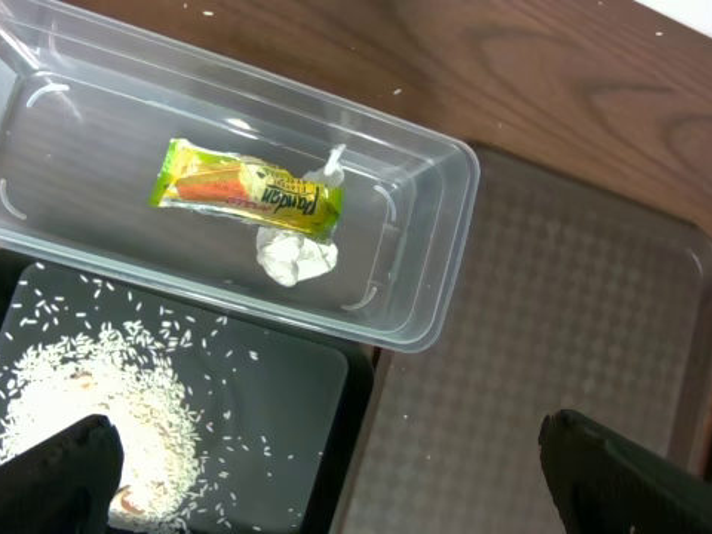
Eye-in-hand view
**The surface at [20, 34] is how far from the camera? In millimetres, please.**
302 millimetres

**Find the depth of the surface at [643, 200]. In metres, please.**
0.454 metres

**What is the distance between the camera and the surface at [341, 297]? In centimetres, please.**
37.9 centimetres

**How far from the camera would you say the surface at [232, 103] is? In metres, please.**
0.355 metres

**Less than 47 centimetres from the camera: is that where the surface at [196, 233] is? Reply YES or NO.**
YES

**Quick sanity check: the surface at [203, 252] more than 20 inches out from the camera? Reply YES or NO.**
NO

